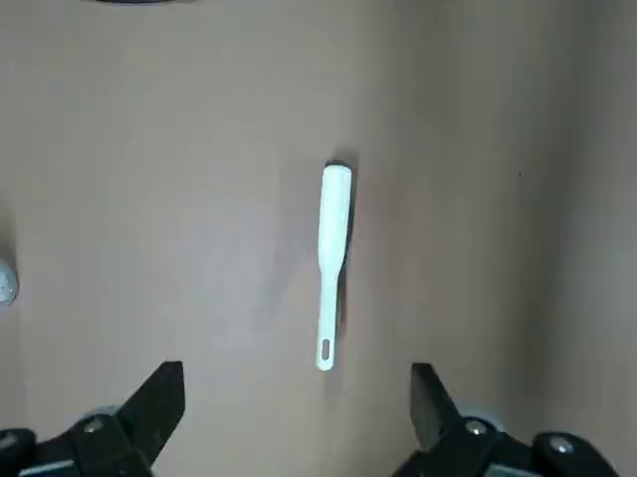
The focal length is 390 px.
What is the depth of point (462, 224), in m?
0.575
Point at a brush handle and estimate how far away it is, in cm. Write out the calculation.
Location: (325, 340)
Opposite edges: (324, 370), (330, 277)
Size in pixels = √((330 - 324)² + (370 - 277)²) = 93 px
Physical size ≈ 12.7 cm
Distance = focal length × physical size / size in pixels = 390 × 12.7 / 93 = 53.3 cm
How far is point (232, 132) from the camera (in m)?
0.558
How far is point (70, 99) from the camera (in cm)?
55.2
